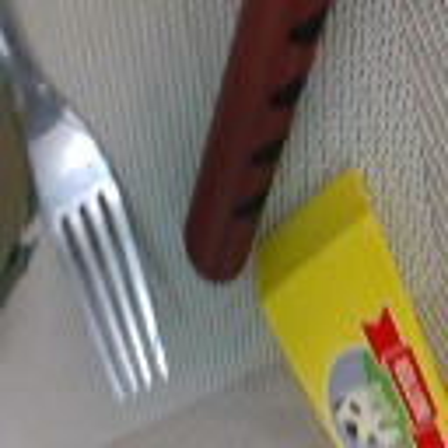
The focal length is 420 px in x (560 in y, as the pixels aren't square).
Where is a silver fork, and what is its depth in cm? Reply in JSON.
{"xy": [82, 204], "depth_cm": 13.0}
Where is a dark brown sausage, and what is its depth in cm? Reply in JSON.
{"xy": [274, 50], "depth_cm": 9.3}
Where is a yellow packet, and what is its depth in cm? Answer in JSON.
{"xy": [334, 302], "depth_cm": 11.9}
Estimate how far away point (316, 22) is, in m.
0.09
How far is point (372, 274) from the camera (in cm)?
11.6
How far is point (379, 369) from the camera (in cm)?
12.8
